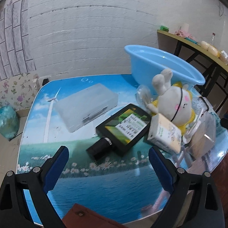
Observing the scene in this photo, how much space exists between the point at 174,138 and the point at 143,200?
0.105 meters

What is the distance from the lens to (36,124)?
0.574 ft

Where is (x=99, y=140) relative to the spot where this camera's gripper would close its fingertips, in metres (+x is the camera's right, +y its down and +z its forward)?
(-0.013, -0.001, 0.016)

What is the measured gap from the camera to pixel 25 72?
54.2cm

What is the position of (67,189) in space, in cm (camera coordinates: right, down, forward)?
(-6.2, 10.3, 10.9)

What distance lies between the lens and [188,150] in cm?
16.7

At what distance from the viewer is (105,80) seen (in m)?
0.301

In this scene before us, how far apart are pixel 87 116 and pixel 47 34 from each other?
0.662m

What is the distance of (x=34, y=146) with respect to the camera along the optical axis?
0.143 metres

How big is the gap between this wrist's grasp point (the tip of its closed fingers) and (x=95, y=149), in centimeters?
2.0

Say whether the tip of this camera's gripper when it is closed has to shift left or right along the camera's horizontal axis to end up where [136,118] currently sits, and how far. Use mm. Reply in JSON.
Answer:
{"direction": "right", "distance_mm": 44}

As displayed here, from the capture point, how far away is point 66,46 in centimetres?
54.1

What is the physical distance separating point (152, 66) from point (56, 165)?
0.742 ft

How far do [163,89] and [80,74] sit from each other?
0.687m

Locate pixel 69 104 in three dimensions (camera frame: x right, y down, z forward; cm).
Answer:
(-7.7, -1.8, 17.8)

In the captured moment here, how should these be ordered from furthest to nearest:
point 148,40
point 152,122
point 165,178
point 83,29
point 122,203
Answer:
point 148,40
point 83,29
point 152,122
point 122,203
point 165,178

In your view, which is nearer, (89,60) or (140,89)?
(140,89)

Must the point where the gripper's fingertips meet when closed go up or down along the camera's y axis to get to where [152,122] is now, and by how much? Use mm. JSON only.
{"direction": "up", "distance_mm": 25}

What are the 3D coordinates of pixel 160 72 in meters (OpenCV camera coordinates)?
(0.093, -0.084, 0.191)

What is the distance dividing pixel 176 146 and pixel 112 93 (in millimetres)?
154

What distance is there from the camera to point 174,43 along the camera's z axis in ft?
2.228

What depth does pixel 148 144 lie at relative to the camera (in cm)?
17.3

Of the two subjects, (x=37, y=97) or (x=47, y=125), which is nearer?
(x=47, y=125)

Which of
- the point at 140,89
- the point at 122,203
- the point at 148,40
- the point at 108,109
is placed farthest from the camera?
the point at 148,40

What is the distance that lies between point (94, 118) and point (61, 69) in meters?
0.649

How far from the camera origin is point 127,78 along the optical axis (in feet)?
1.068

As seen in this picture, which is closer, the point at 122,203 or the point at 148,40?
the point at 122,203
